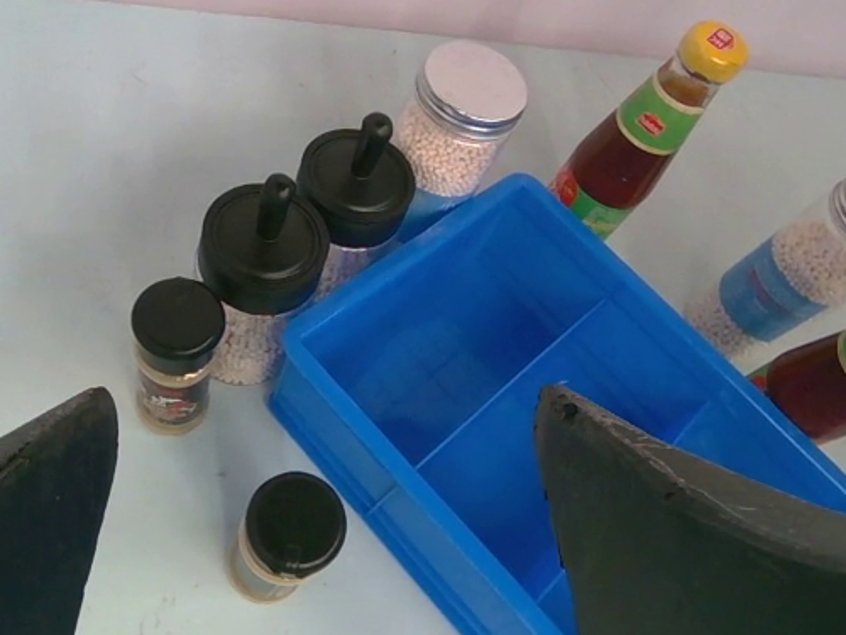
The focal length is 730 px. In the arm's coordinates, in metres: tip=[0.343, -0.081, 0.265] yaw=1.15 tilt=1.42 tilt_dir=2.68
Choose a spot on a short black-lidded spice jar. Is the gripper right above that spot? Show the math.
Short black-lidded spice jar: pixel (288, 534)
Spot straight below the gripper: (220, 608)
Gap right in the picture: about 0.018 m
Gap up in the picture: about 0.012 m
Picture right, in the arm's axes = (cos(yaw), sin(yaw)) = (cos(1.15), sin(1.15)) = (0.408, 0.913)
Picture up, in the arm's axes = (-sin(yaw), cos(yaw)) = (-0.913, 0.408)
Move = gap right * picture right + gap up * picture up = 0.018 * (0.408, 0.913) + 0.012 * (-0.913, 0.408) = (-0.004, 0.021) m
Target = tip + move = (0.343, -0.081) + (-0.004, 0.021) = (0.339, -0.060) m
Length of the move = sqrt((-0.004)^2 + 0.021^2) = 0.021 m
Lined up (within 0.02 m)? 0.021 >= 0.02, so no
